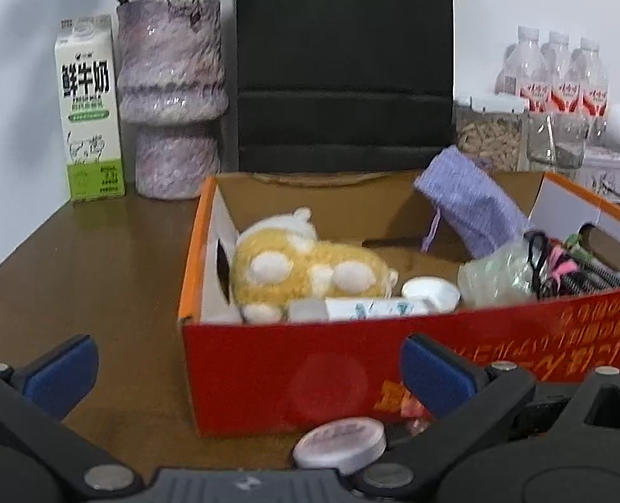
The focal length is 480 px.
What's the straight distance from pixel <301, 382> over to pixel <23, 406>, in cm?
Approx. 14.8cm.
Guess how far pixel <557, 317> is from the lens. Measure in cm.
Approx. 21.4cm.
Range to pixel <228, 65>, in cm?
Approx. 56.1cm.
